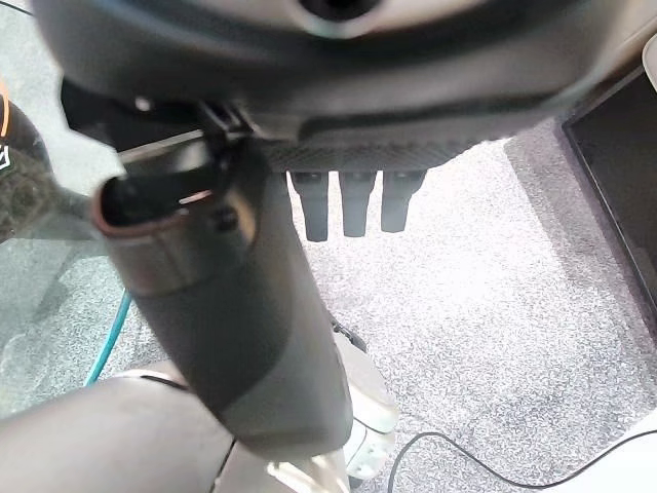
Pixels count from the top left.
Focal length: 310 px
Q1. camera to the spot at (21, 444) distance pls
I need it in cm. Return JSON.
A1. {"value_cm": 10.3}

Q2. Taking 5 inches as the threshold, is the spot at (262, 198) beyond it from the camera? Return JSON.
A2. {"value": false}

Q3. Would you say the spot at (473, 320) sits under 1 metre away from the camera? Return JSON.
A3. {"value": true}

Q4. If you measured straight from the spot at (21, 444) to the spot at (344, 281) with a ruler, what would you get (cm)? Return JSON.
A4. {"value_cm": 49.8}

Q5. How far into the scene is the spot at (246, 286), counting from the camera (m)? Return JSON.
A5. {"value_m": 0.060}

